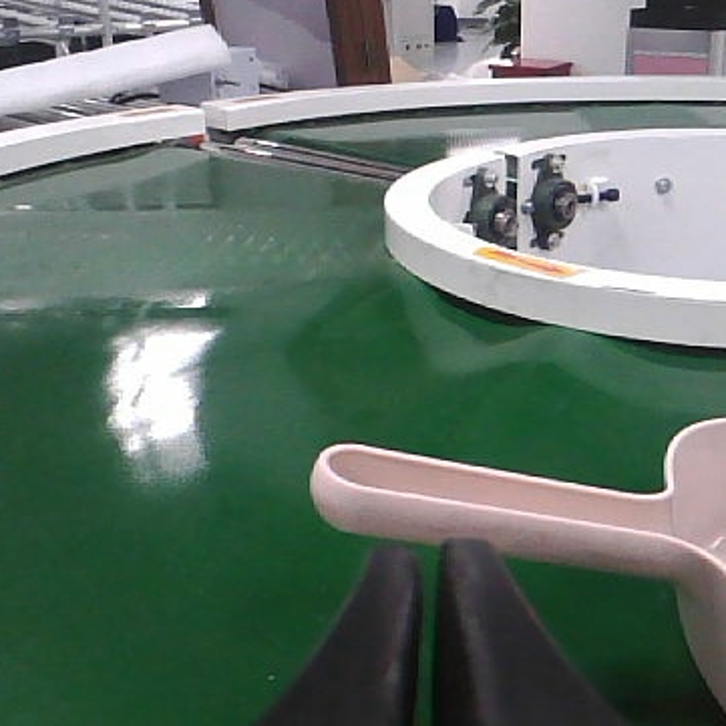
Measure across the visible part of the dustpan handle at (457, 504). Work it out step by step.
True span ≈ 11.6 cm
Opposite edges: (313, 481), (678, 540)
Apparent span = sqrt((678 - 313)^2 + (540 - 481)^2) = 370 px
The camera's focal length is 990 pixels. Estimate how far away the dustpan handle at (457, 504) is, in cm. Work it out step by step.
Distance = focal length * true span / apparent span = 990 * 11.6 / 370 = 31.0 cm
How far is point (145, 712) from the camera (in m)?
0.339
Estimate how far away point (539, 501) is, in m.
0.324
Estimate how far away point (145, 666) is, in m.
0.360
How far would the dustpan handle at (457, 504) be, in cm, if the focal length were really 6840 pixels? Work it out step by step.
Distance = focal length * true span / apparent span = 6840 * 11.6 / 370 = 214.4 cm
